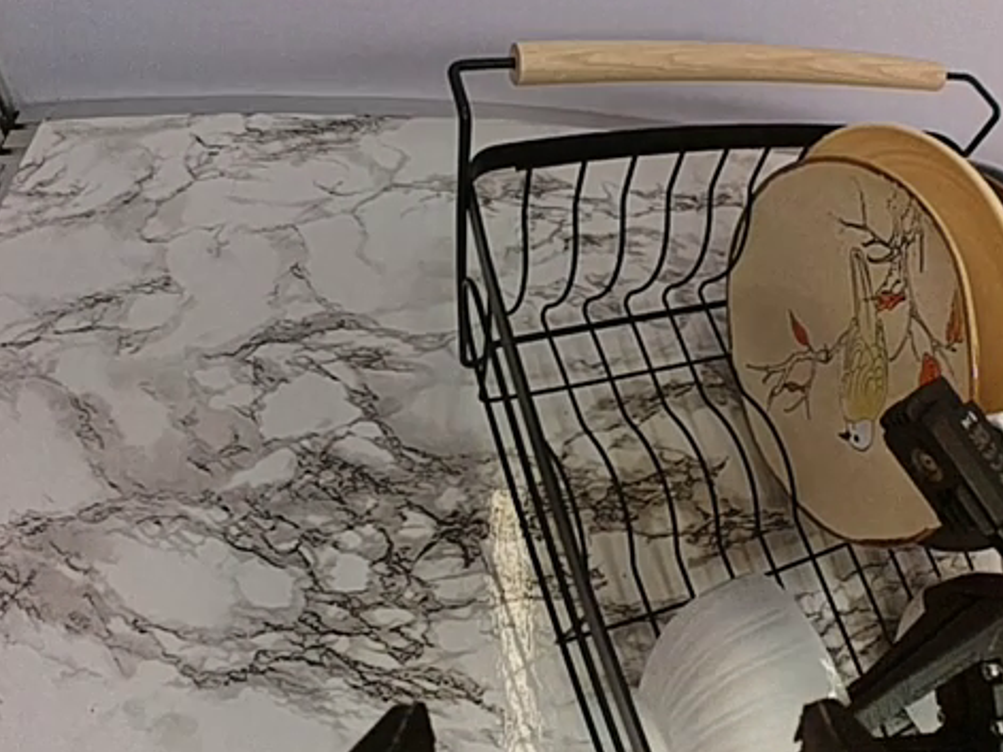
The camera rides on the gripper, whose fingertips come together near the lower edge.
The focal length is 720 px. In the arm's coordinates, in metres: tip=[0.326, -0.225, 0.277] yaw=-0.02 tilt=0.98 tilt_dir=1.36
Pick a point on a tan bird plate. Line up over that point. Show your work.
Tan bird plate: pixel (848, 314)
Where the gripper would land: (475, 748)
Gap right in the image ≈ 0.166 m
Gap up in the image ≈ 0.201 m
Image right, in the arm's axes = (cos(yaw), sin(yaw)) = (cos(-0.02), sin(-0.02)) = (1.000, -0.020)
Image up, in the arm's axes = (-sin(yaw), cos(yaw)) = (0.020, 1.000)
Move = gap right · image right + gap up · image up = 0.166 · (1.000, -0.020) + 0.201 · (0.020, 1.000) = (0.170, 0.198) m
Target = tip + move = (0.326, -0.225) + (0.170, 0.198) = (0.496, -0.027) m
Length of the move = √(0.170² + 0.198²) = 0.261 m
Lined up already (within 0.02 m)? 0.261 ≥ 0.02, so no
